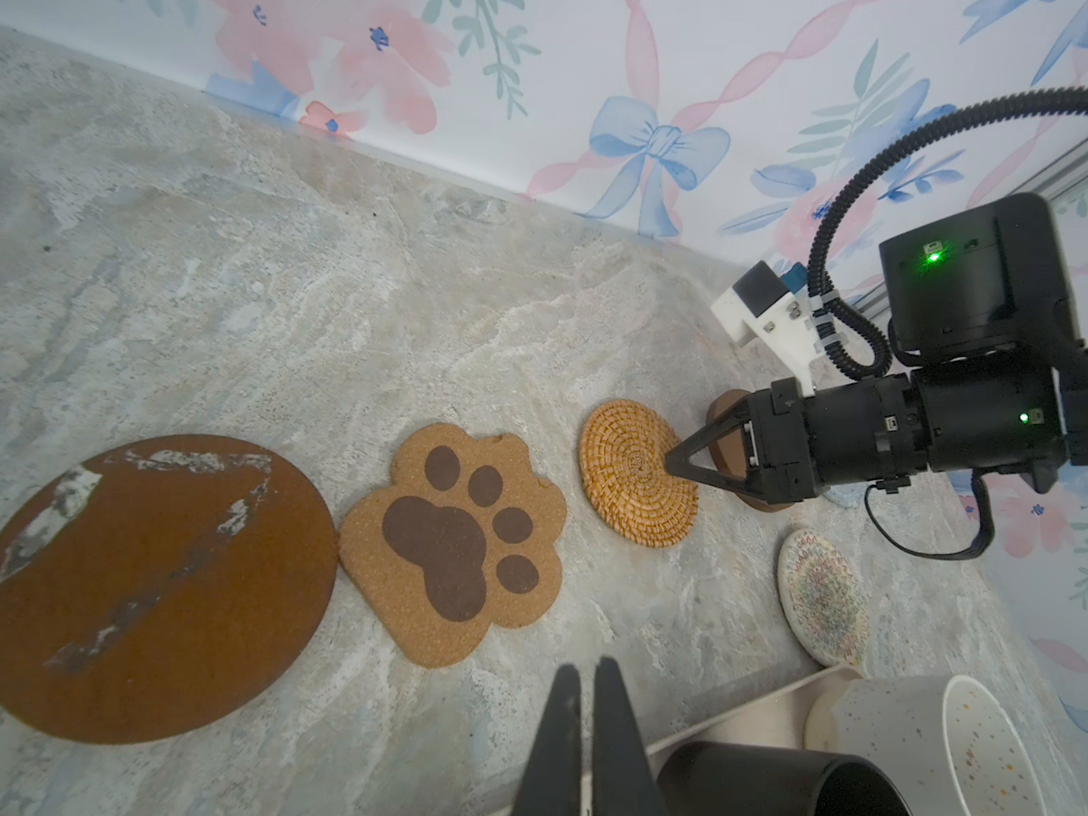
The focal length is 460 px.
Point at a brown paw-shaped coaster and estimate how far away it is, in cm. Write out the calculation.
Pixel: (455, 547)
Opposite edges: (397, 451), (520, 627)
Span in the image = sqrt((520 - 397)^2 + (627 - 451)^2) = 215 px
Actual span ≈ 11.0 cm
Distance from the camera = focal length * actual span / span in the image = 460 * 11.0 / 215 = 23.5 cm
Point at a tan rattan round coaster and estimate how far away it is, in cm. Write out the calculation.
Pixel: (634, 500)
Opposite edges: (605, 402), (664, 547)
Span in the image = sqrt((664 - 605)^2 + (547 - 402)^2) = 157 px
Actual span ≈ 10.5 cm
Distance from the camera = focal length * actual span / span in the image = 460 * 10.5 / 157 = 30.8 cm
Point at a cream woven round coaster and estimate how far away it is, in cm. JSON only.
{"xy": [823, 597], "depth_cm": 38.2}
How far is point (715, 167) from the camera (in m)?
0.464
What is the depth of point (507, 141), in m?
0.389
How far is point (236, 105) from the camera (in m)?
0.309
